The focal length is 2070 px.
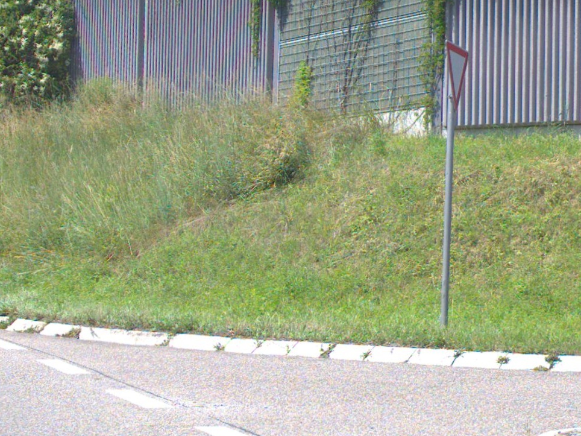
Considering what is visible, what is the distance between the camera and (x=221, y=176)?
107ft

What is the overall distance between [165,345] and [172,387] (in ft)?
12.0

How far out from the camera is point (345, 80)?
3579 centimetres

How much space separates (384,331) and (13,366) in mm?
4049

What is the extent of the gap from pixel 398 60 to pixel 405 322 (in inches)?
526

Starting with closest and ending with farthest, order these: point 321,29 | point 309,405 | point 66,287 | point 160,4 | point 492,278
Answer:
point 309,405, point 492,278, point 66,287, point 321,29, point 160,4

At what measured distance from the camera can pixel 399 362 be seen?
19680mm

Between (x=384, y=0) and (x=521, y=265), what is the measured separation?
31.1 ft

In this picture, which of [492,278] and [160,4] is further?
[160,4]

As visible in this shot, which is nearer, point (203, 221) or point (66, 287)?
point (66, 287)

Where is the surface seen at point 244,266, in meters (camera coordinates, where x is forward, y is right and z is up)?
(29.31, -0.65, -0.69)

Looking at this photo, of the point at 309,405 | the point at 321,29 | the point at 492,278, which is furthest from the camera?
the point at 321,29

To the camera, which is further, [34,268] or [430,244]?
[34,268]

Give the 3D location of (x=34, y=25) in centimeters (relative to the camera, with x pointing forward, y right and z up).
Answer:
(4390, -541, 405)

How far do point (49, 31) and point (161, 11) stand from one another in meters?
3.18

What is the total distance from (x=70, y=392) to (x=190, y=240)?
13945 mm

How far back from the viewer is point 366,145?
32.3 metres

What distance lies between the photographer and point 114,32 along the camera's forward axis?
1706 inches

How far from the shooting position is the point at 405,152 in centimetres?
3144

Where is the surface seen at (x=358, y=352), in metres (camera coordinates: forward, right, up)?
(20.71, 0.68, -1.34)

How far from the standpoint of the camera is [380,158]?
104 ft

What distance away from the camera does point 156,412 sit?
15659 mm

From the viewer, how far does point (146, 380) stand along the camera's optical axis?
1833 centimetres
